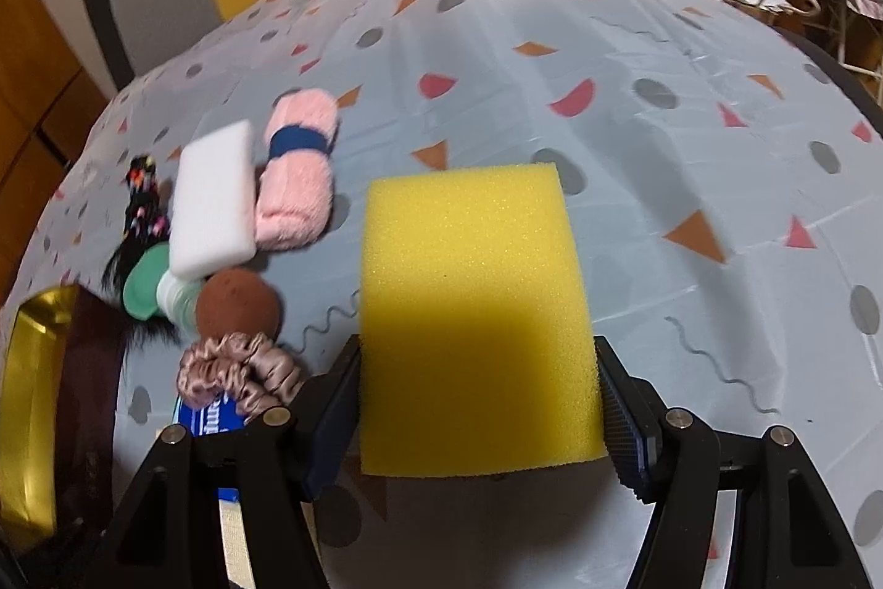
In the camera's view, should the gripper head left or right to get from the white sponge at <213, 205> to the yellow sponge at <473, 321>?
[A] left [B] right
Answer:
[B] right
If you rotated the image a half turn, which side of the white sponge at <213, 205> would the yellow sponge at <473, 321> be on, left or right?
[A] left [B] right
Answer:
[A] left
